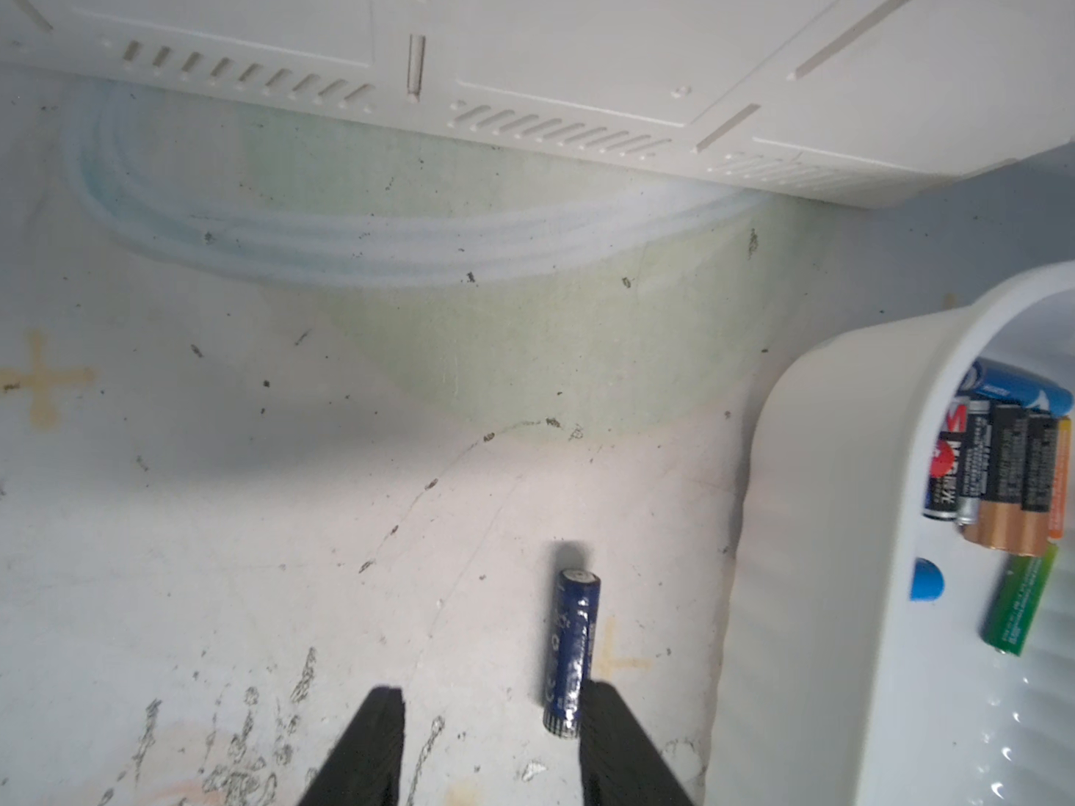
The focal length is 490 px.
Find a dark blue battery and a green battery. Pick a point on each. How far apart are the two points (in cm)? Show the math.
Dark blue battery: at (576, 584), depth ≈ 15.2 cm
Green battery: at (1027, 572), depth ≈ 18.5 cm
Offset across the image ≈ 17.6 cm
Depth offset = 18.5 - 15.2 = 3.3 cm
Total distance = √(offset across the image² + depth offset²) = √(17.6² + 3.3²) = 17.9 cm
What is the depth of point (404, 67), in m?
0.111
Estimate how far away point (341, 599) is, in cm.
14.9
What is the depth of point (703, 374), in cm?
16.5
